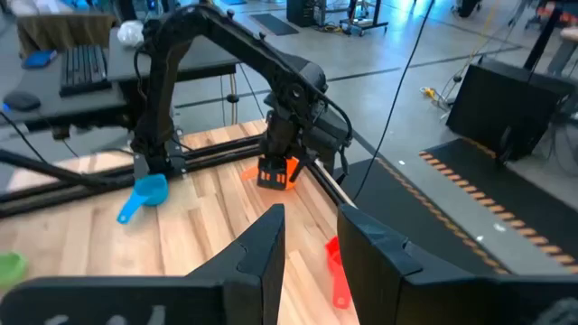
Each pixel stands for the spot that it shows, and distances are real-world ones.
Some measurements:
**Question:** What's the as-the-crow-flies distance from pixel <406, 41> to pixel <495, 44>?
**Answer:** Roughly 1.23 meters.

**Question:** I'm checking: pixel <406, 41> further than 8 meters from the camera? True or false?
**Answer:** False.

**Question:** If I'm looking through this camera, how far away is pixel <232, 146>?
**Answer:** Roughly 0.85 meters.

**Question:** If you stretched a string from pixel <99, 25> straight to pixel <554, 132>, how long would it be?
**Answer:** Roughly 3.11 meters.

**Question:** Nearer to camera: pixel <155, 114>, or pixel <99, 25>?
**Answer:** Pixel <155, 114>.

